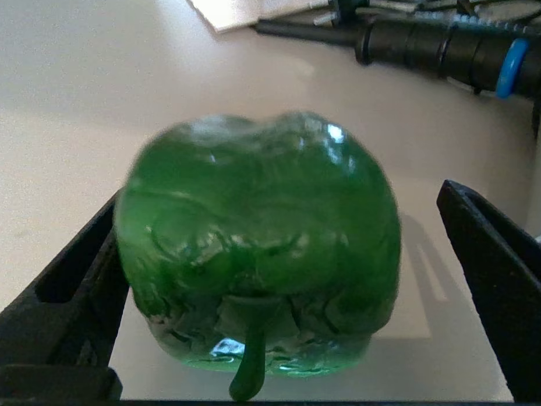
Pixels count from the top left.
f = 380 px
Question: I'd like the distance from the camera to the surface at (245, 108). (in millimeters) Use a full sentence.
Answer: The camera is separated from the surface at (245, 108) by 227 millimeters.

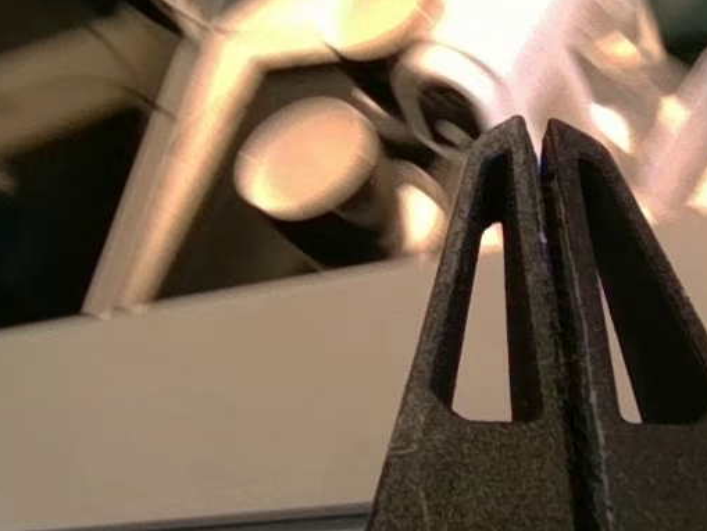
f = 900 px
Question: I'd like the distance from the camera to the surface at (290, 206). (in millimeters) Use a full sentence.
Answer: The camera is separated from the surface at (290, 206) by 570 millimeters.

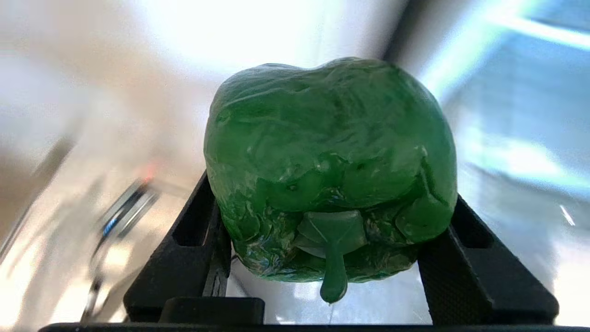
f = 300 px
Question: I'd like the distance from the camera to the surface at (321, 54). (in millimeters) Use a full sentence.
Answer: The camera is separated from the surface at (321, 54) by 273 millimeters.

